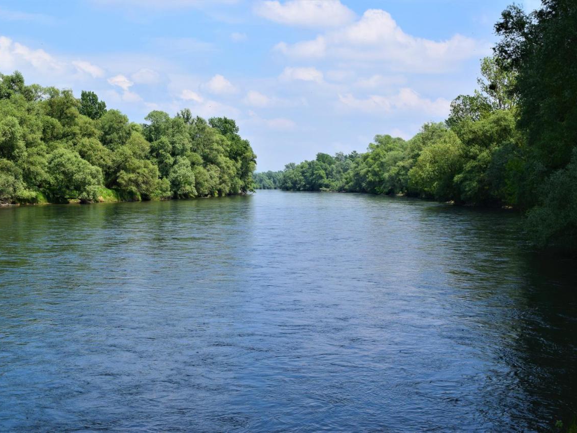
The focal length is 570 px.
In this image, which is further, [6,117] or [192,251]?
[6,117]

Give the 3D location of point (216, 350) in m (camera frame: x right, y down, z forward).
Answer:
(-2.05, 3.83, 16.24)

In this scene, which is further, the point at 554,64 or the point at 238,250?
the point at 238,250

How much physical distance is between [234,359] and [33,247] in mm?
26481

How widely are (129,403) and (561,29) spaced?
19.8m

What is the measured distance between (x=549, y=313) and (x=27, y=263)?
25779 mm

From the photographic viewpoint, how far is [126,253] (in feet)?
117

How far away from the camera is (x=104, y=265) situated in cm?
3092

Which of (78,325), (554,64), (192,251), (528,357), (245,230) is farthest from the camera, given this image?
(245,230)

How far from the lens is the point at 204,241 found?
1678 inches

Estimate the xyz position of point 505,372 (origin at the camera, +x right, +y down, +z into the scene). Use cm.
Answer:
(557, 402, 1453)

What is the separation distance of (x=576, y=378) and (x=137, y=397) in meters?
10.6

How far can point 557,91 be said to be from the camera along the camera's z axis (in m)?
28.2

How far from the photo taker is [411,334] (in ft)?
59.1

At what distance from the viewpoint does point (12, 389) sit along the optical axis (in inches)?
523

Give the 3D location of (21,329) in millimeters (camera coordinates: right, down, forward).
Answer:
(-8533, 3603, 18206)

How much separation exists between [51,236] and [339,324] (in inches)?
1228

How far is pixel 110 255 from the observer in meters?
34.7

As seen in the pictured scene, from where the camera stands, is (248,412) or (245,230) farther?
(245,230)

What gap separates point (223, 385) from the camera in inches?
536

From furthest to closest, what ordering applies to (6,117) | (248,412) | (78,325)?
(6,117) > (78,325) > (248,412)

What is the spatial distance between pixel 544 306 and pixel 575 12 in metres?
10.7

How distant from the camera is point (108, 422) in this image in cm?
1161
